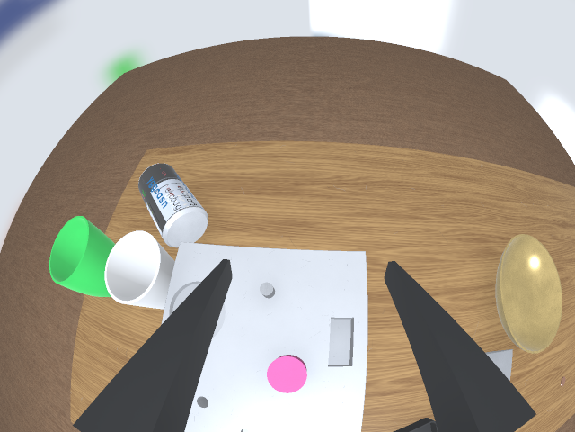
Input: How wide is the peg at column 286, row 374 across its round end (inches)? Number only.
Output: 1.1
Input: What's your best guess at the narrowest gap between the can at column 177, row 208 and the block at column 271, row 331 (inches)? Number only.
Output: 1.7
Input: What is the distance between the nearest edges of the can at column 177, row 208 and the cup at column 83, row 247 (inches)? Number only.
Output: 2.6
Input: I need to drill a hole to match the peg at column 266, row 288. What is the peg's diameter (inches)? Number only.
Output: 0.4
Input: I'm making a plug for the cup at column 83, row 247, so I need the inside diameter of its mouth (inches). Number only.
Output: 3.4
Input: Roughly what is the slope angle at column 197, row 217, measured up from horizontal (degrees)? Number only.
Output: 90
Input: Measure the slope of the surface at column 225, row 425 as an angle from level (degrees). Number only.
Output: 0
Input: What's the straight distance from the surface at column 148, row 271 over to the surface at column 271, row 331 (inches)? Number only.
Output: 6.9
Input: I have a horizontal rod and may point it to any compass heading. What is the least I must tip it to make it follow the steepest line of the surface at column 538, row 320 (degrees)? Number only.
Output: 39
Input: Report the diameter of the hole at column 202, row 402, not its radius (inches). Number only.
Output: 0.4
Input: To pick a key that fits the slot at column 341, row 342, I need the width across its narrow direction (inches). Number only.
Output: 0.7
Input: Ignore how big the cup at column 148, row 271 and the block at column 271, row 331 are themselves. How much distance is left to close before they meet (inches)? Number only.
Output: 0.2
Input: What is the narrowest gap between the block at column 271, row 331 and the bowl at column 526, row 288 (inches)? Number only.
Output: 7.3
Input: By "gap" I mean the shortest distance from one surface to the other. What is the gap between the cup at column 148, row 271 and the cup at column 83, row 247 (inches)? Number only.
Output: 1.3
